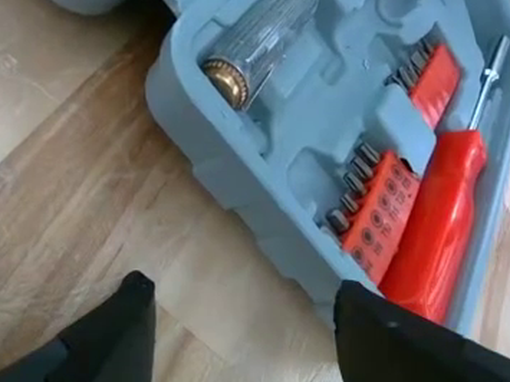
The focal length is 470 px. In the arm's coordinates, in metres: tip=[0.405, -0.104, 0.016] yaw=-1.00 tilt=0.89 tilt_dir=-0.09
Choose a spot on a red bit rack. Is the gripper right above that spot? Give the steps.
Red bit rack: at (377, 204)
Spot straight below the gripper: (229, 307)
Error right in the picture ≈ 0.038 m
Error up in the picture ≈ 0.030 m
Picture right, in the arm's axes = (cos(yaw), sin(yaw)) = (cos(-1.00), sin(-1.00)) = (0.540, -0.841)
Picture up, in the arm's axes = (-sin(yaw), cos(yaw)) = (0.841, 0.540)
Move = error right × picture right + error up × picture up = 0.038 × (0.540, -0.841) + 0.030 × (0.841, 0.540) = (0.046, -0.016) m
Target = tip + move = (0.405, -0.104) + (0.046, -0.016) = (0.451, -0.120) m
Length of the move = √(0.046² + (-0.016)²) = 0.049 m
Lined up (within 0.02 m)? 0.049 ≥ 0.02, so no
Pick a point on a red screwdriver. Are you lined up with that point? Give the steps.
Red screwdriver: at (444, 224)
Spot straight below the gripper: (229, 307)
Error right in the picture ≈ 0.066 m
Error up in the picture ≈ 0.028 m
Picture right, in the arm's axes = (cos(yaw), sin(yaw)) = (cos(-1.00), sin(-1.00)) = (0.540, -0.841)
Picture up, in the arm's axes = (-sin(yaw), cos(yaw)) = (0.841, 0.540)
Move = error right × picture right + error up × picture up = 0.066 × (0.540, -0.841) + 0.028 × (0.841, 0.540) = (0.059, -0.040) m
Target = tip + move = (0.405, -0.104) + (0.059, -0.040) = (0.464, -0.144) m
Length of the move = √(0.059² + (-0.040)²) = 0.071 m
Lined up (within 0.02 m)? 0.071 ≥ 0.02, so no
